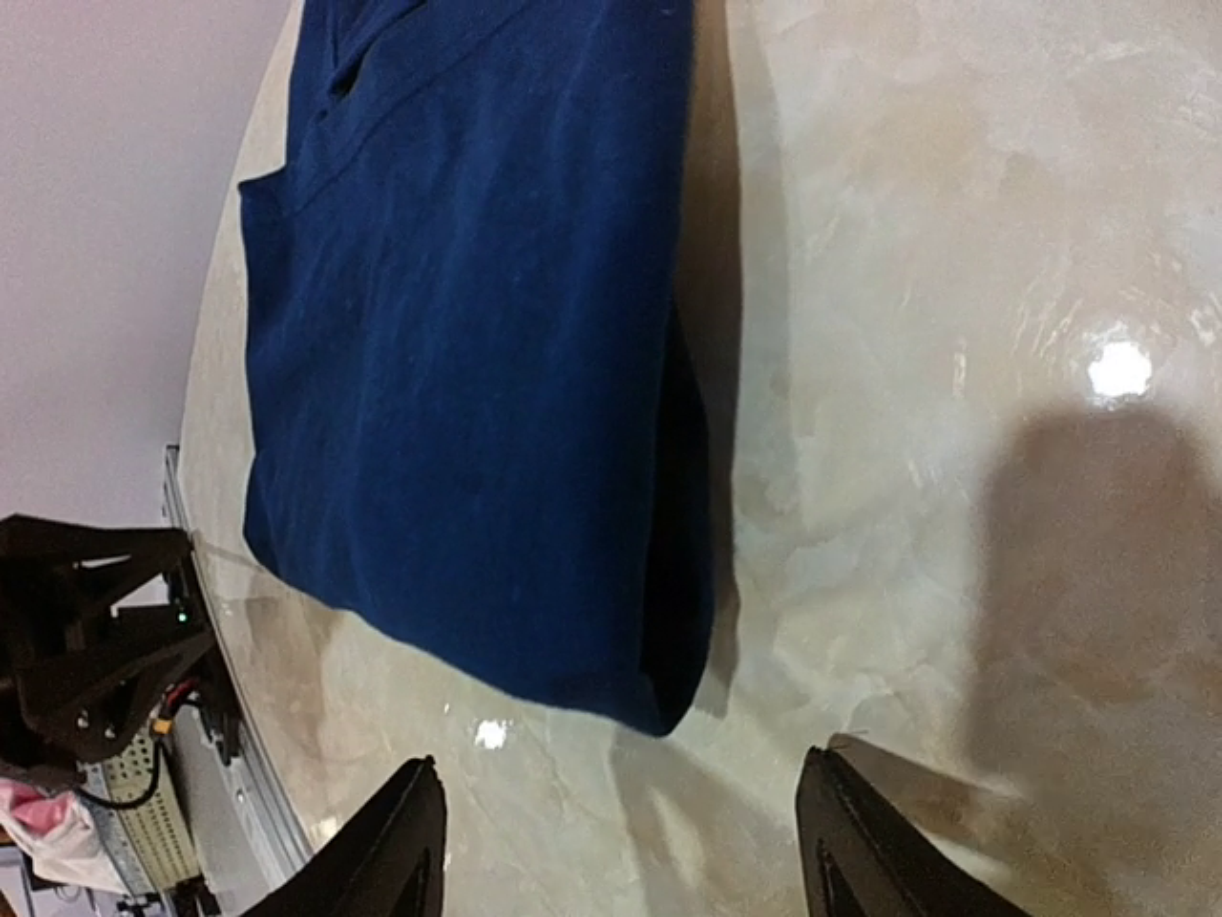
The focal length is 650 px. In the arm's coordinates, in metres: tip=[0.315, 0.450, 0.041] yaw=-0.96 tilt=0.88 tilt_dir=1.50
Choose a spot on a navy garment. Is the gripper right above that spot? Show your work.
Navy garment: at (482, 476)
Where the gripper would land: (725, 742)
Gap right in the image ≈ -0.036 m
Gap up in the image ≈ 0.051 m
Image right, in the arm's axes = (cos(yaw), sin(yaw)) = (cos(-0.96), sin(-0.96)) = (0.574, -0.819)
Image up, in the arm's axes = (-sin(yaw), cos(yaw)) = (0.819, 0.574)
Move = gap right × image right + gap up × image up = -0.036 × (0.574, -0.819) + 0.051 × (0.819, 0.574) = (0.021, 0.059) m
New position = tip + move = (0.315, 0.450) + (0.021, 0.059) = (0.336, 0.509) m
Distance to move = √(0.021² + 0.059²) = 0.063 m
Lined up (within 0.02 m)? 0.063 ≥ 0.02, so no
